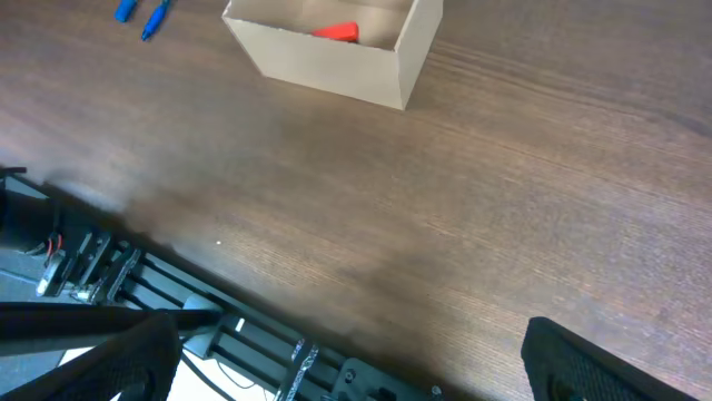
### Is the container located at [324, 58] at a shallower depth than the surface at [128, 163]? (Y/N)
Y

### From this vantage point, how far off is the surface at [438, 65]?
Estimated at 41.5 centimetres.

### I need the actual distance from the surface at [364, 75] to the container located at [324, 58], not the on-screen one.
Around 4.5 centimetres.

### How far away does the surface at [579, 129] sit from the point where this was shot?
Looks like 36.1 centimetres.

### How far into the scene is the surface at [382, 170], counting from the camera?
The depth is 39.2 centimetres.

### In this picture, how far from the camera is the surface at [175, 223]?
Roughly 42.8 centimetres from the viewpoint.

